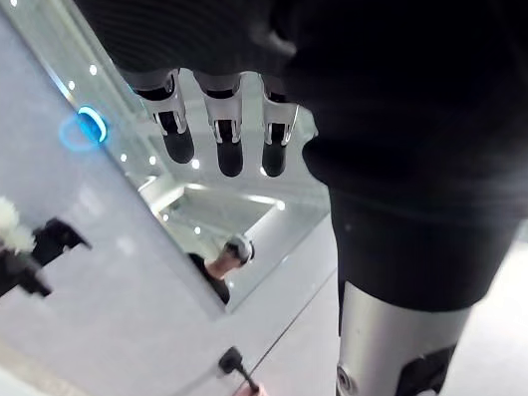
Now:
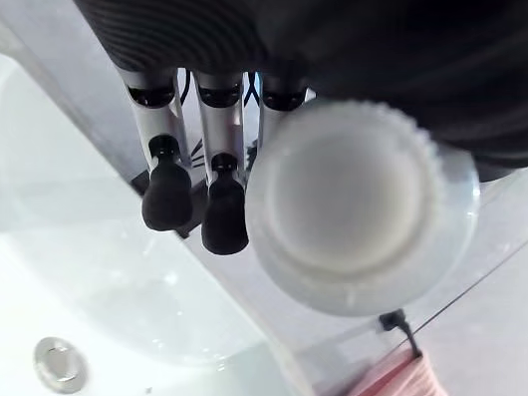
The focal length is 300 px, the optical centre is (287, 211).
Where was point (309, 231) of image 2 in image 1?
out of view
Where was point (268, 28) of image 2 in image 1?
on the gripper
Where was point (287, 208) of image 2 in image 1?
out of view
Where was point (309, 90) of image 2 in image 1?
on the gripper
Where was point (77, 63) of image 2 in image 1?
out of view
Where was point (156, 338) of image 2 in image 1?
out of view
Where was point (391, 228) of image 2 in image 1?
out of view
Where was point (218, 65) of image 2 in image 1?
on the gripper
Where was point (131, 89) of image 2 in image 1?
on the gripper
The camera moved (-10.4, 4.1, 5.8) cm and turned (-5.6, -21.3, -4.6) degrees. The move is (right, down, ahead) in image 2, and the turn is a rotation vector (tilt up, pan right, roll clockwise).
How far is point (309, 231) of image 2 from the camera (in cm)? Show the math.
In image 1: out of view, so can't triangulate
Depth by eye ≈ 7.6 cm
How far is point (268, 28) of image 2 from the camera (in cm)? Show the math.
In image 1: it moves with the camera, so can't triangulate
Depth by eye ≈ 5.9 cm
